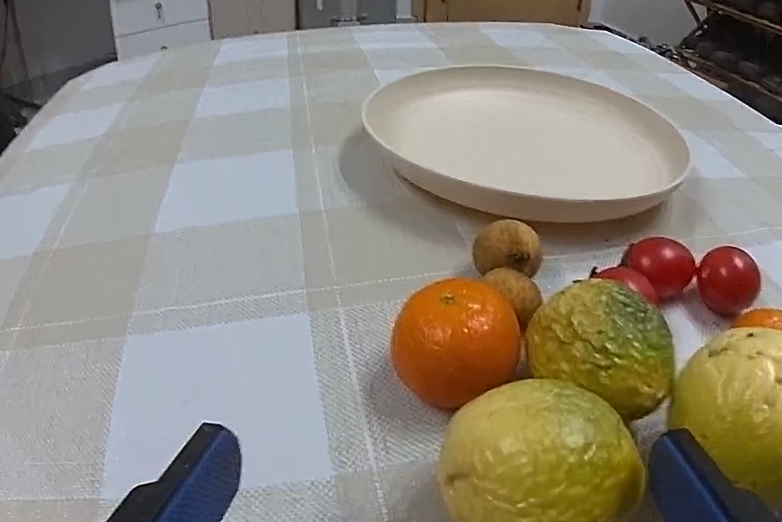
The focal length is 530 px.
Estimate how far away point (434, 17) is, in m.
2.020
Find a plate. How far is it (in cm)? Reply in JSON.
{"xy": [512, 142], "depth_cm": 36.8}
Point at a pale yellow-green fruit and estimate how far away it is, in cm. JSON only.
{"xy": [541, 469], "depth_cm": 11.9}
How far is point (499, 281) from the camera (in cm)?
21.4
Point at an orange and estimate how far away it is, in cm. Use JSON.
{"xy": [455, 336], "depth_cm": 17.4}
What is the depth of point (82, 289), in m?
0.230
